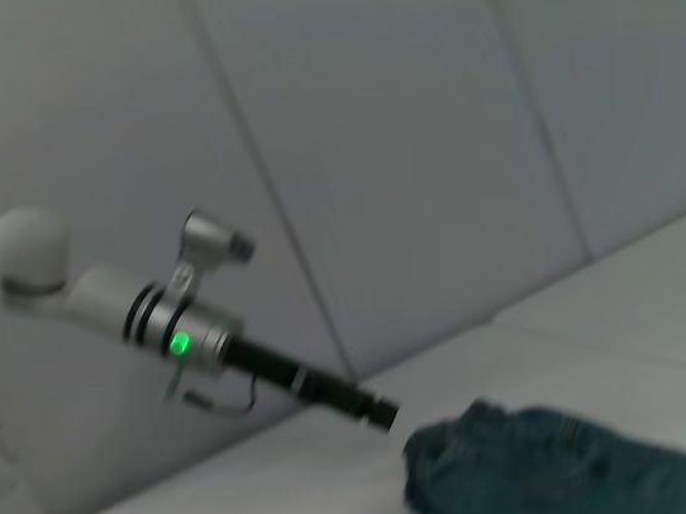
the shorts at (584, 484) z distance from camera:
0.550 m.
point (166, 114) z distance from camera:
0.852 m.
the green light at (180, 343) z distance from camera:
0.610 m.
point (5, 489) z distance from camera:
1.521 m.
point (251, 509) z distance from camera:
0.736 m.
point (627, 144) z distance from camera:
1.041 m.
